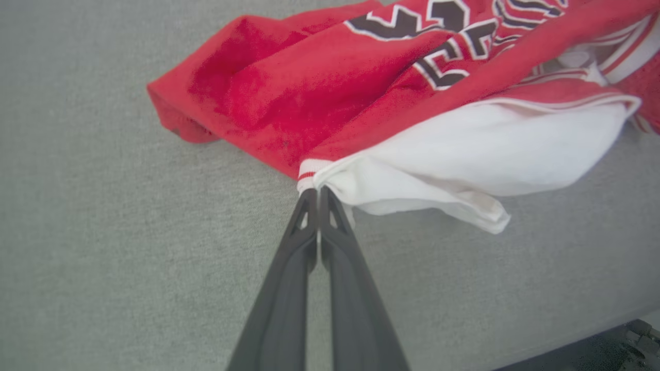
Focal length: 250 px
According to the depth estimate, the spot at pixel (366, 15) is sixteen centimetres from the camera.
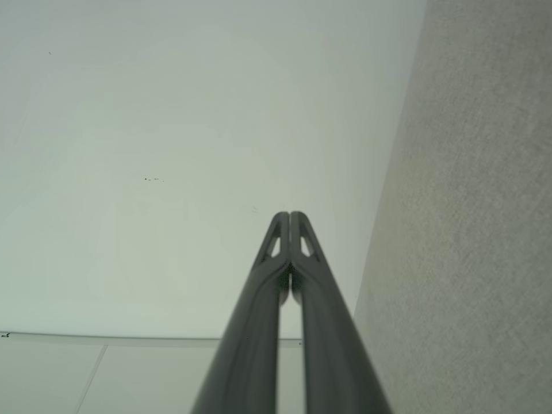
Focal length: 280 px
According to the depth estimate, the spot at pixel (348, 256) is eighty-two centimetres from the camera.
